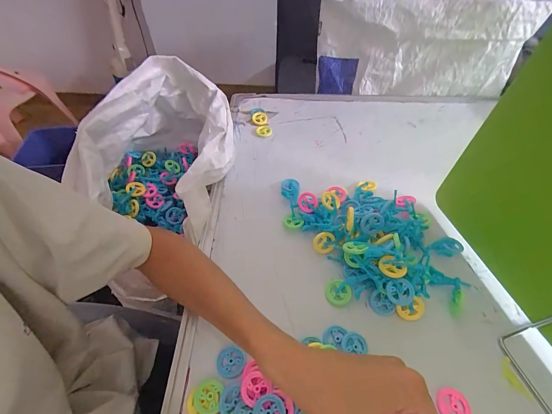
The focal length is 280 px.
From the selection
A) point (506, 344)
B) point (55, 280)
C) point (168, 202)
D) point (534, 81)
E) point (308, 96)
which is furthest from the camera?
point (308, 96)

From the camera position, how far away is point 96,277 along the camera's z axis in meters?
0.28

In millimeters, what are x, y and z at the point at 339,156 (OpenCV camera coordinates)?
(115, -93, 504)

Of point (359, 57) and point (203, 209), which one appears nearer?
point (203, 209)

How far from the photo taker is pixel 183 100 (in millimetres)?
543

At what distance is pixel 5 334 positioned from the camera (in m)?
0.21

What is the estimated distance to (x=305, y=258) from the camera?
16.31 inches

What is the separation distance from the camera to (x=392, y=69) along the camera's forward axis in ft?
2.05

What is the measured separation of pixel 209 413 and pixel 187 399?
2.5 cm

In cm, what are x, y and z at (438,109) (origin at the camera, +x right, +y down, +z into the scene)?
(33.9, -20.2, 57.6)

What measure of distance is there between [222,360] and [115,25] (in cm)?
135.0

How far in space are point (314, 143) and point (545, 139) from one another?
311 mm

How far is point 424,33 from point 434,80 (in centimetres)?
9.6

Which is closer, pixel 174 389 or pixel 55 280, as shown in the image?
pixel 55 280

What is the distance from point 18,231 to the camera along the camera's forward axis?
20.8 cm

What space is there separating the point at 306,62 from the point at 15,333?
126.2cm

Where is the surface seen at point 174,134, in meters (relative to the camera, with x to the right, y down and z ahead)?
(-0.225, -0.160, 0.611)

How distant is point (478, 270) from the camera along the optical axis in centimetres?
35.9

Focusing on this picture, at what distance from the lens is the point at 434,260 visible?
35.8 centimetres

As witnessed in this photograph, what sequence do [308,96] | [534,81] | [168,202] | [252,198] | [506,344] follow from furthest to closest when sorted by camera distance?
1. [308,96]
2. [168,202]
3. [252,198]
4. [506,344]
5. [534,81]

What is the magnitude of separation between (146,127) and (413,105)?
0.56 metres

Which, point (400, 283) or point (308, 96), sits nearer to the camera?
point (400, 283)

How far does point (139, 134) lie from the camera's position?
542 millimetres
